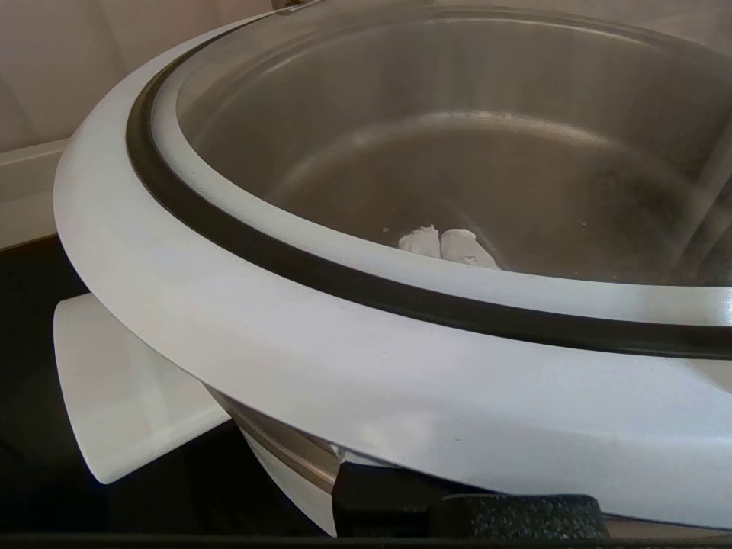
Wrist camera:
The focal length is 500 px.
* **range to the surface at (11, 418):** 27.4 centimeters
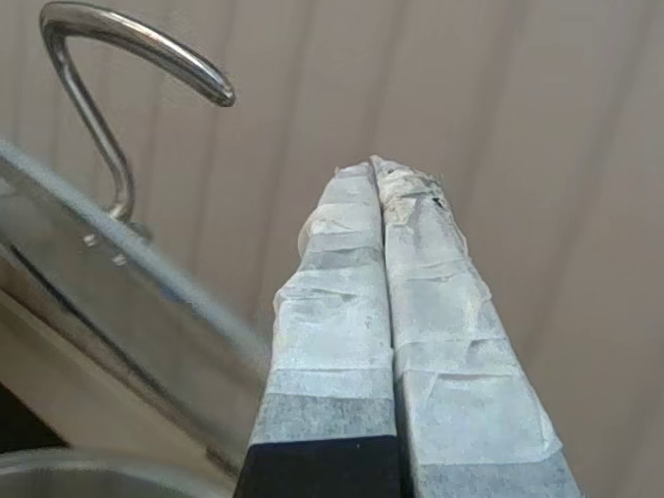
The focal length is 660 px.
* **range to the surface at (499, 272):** 41.5 centimeters
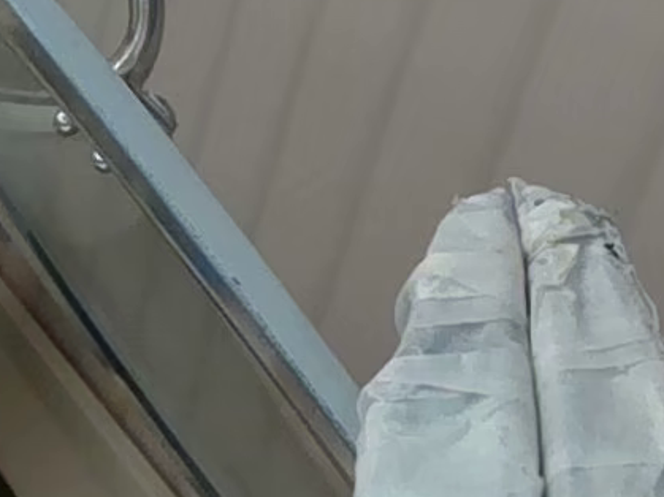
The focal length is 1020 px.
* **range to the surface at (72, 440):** 69.4 centimeters
